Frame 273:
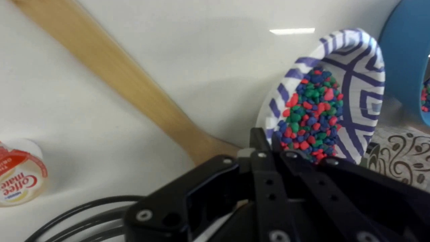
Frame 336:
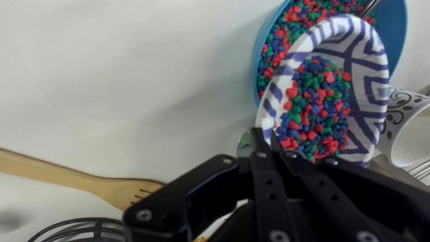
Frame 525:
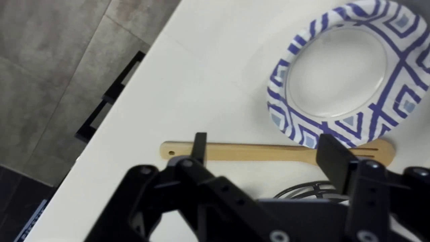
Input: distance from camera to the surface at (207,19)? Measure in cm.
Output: 23.1
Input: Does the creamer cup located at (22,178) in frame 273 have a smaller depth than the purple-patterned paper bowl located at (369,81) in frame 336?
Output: yes
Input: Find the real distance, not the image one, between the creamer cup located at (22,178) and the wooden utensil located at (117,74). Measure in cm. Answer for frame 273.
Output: 8.4
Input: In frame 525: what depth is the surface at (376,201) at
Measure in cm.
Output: 8.6
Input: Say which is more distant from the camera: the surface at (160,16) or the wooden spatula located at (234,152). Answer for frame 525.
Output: surface at (160,16)
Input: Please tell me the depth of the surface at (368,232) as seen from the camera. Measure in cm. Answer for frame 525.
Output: 7.0
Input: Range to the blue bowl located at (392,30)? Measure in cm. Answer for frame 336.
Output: 25.9
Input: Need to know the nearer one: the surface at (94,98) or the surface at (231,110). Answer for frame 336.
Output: surface at (94,98)
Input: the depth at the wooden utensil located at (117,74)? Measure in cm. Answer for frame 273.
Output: 16.4
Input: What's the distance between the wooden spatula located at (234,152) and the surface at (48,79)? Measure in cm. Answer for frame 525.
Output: 130.7
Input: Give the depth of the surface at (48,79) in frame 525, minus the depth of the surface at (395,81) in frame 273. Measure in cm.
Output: 98.2
